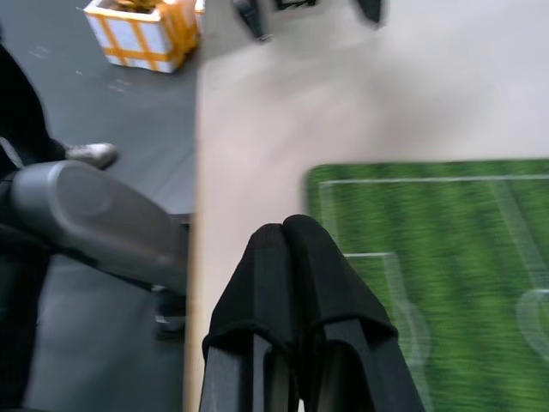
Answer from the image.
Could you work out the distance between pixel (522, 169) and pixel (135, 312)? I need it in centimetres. 86.4 centimetres.
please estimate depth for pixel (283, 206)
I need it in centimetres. 19.6 centimetres.
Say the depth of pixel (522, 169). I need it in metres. 0.201 metres.
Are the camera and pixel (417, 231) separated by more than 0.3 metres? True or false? False.
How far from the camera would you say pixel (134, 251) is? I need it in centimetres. 43.1 centimetres.
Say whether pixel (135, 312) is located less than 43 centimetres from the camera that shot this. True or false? False.
